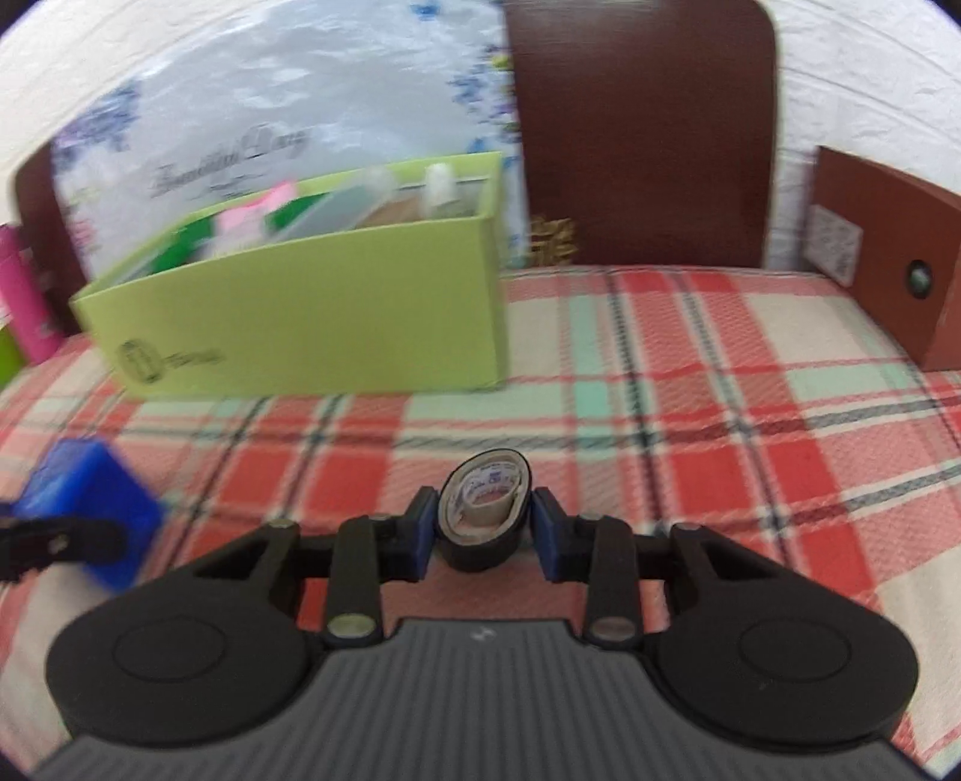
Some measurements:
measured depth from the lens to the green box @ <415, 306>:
18.9 centimeters
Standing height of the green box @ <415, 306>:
8.4 centimeters
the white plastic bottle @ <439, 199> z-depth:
29.5 centimeters
